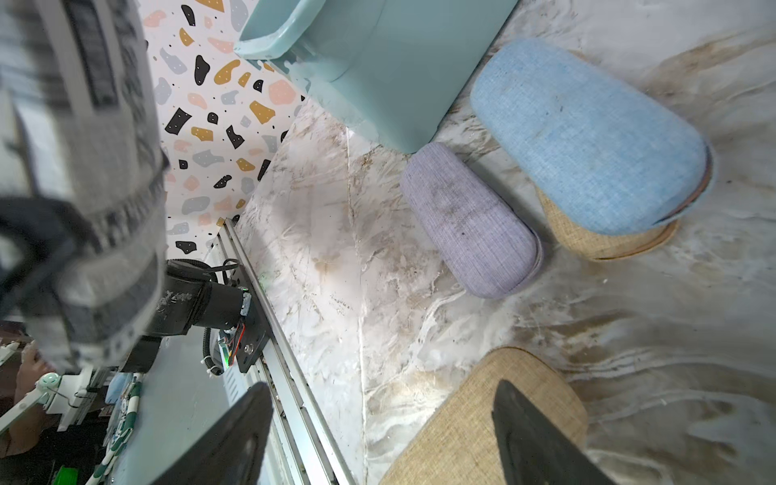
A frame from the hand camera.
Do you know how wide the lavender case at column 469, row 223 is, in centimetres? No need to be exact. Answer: approximately 6 cm
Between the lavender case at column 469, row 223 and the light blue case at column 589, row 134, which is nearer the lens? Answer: the light blue case
